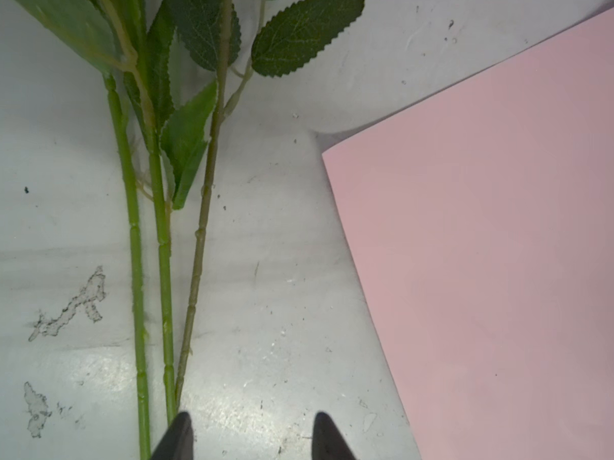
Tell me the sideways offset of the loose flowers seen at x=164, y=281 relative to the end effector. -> Probably 42 millimetres to the left.
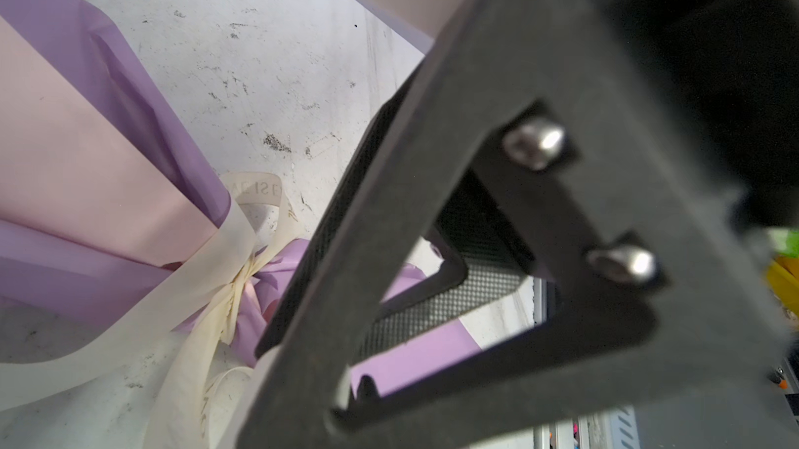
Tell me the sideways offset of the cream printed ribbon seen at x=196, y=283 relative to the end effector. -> Probably 79 millimetres to the left.
